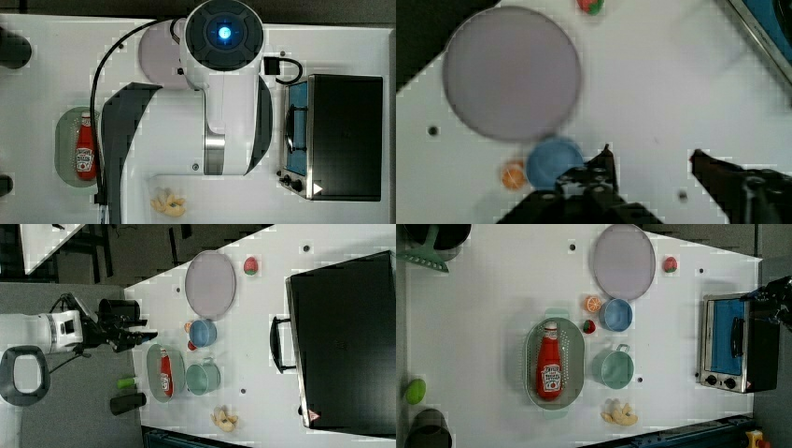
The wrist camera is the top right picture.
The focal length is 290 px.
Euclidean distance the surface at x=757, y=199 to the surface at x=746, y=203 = 0.006 m
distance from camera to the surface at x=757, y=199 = 0.114 m
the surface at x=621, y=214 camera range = 0.083 m
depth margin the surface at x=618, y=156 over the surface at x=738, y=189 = 0.419 m
